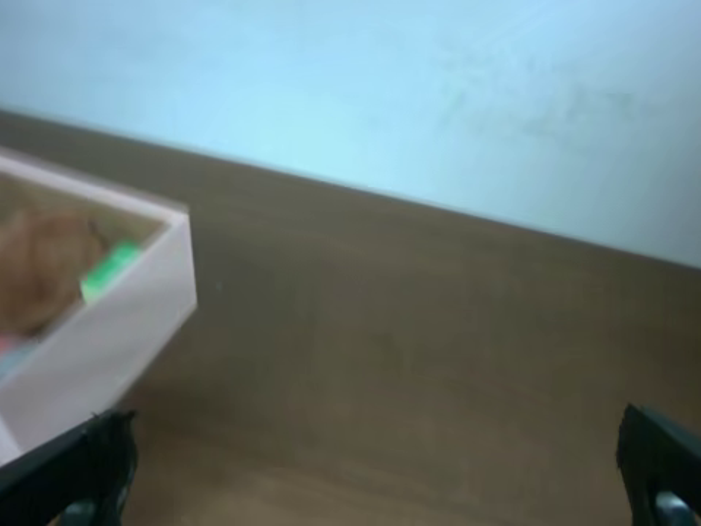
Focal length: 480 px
- Whether the brown plush toy is to the gripper's right. Return a boolean.
- False
- depth from camera for the brown plush toy
Use m. Tell me briefly.
- Close to 0.347 meters.
